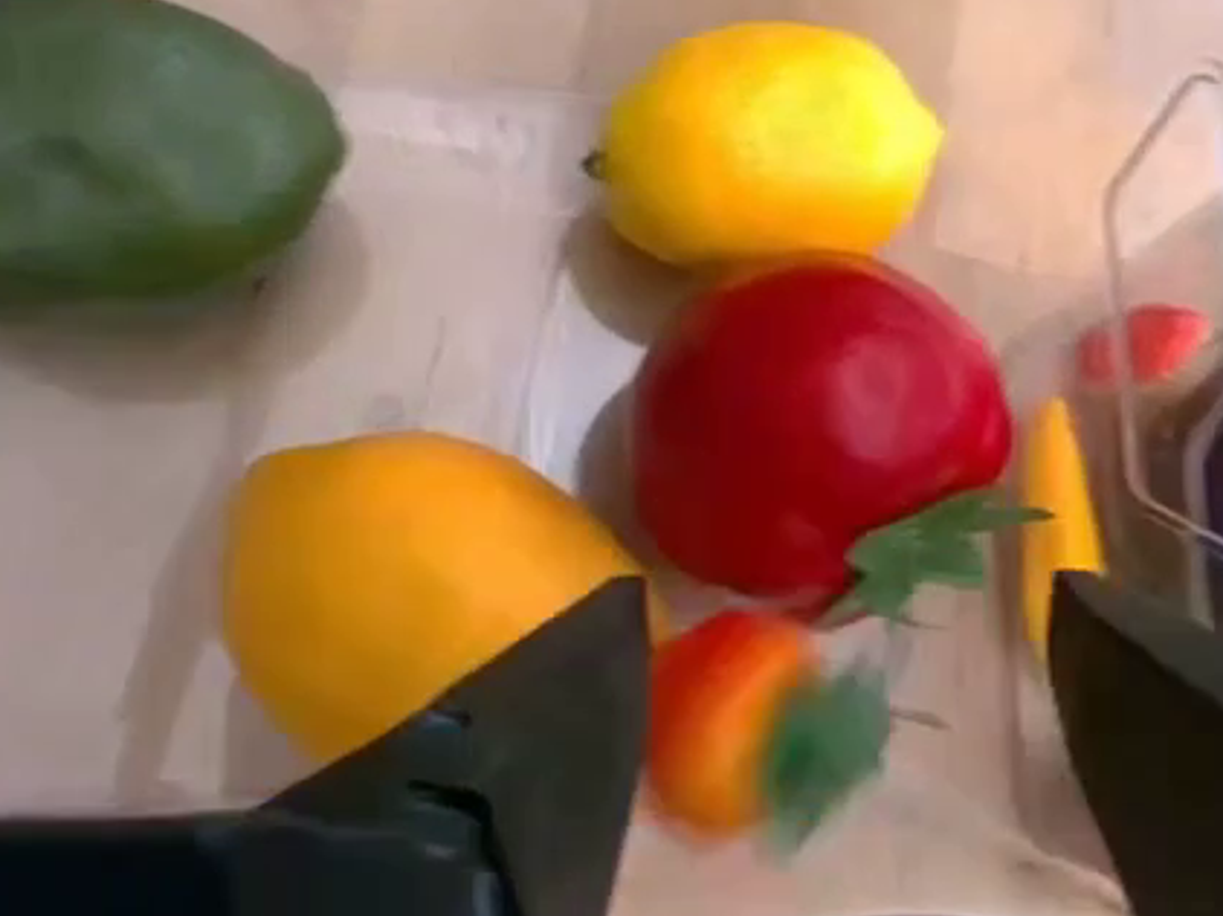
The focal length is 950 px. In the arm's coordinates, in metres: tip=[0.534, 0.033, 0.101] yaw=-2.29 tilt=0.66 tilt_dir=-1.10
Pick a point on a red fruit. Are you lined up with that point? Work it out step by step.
Red fruit: at (810, 415)
Spot straight below the gripper: (750, 649)
Error right in the picture: about 0.008 m
Error up in the picture: about 0.036 m
Picture right, in the arm's axes = (cos(yaw), sin(yaw)) = (cos(-2.29), sin(-2.29)) = (-0.659, -0.752)
Picture up, in the arm's axes = (-sin(yaw), cos(yaw)) = (0.752, -0.659)
Move = error right * picture right + error up * picture up = 0.008 * (-0.659, -0.752) + 0.036 * (0.752, -0.659) = (0.022, -0.030) m
New position = tip + move = (0.534, 0.033) + (0.022, -0.030) = (0.556, 0.003) m
Length of the move = sqrt(0.022^2 + (-0.030)^2) = 0.037 m
Lined up (within 0.02 m)? 0.037 >= 0.02, so no
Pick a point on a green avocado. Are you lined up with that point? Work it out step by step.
Green avocado: at (71, 143)
Spot straight below the gripper: (750, 649)
Error right in the picture: about -0.104 m
Error up in the picture: about 0.073 m
Picture right, in the arm's axes = (cos(yaw), sin(yaw)) = (cos(-2.29), sin(-2.29)) = (-0.659, -0.752)
Picture up, in the arm's axes = (-sin(yaw), cos(yaw)) = (0.752, -0.659)
Move = error right * picture right + error up * picture up = -0.104 * (-0.659, -0.752) + 0.073 * (0.752, -0.659) = (0.123, 0.030) m
New position = tip + move = (0.534, 0.033) + (0.123, 0.030) = (0.657, 0.063) m
Length of the move = sqrt(0.123^2 + 0.030^2) = 0.127 m
Lined up (within 0.02 m)? 0.127 >= 0.02, so no
